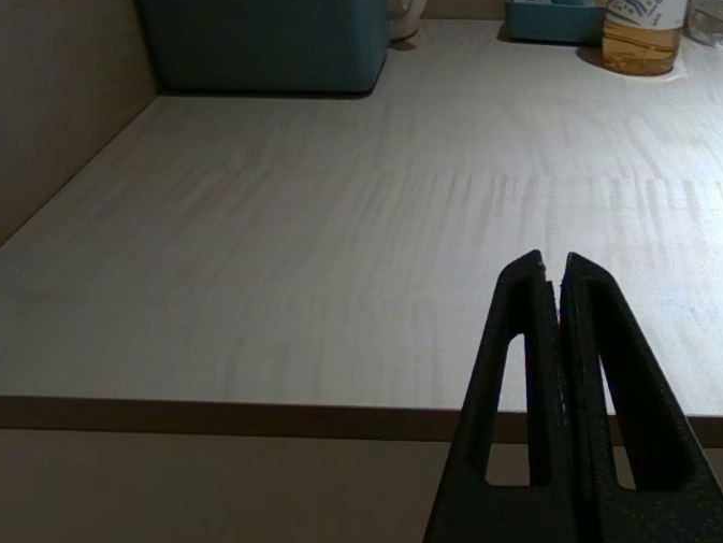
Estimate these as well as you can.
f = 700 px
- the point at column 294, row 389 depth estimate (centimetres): 29
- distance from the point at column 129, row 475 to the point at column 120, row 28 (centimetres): 31
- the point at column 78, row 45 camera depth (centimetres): 46
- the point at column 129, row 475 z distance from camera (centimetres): 32
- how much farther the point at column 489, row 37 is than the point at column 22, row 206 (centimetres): 21
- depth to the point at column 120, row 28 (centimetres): 50
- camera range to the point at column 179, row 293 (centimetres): 36
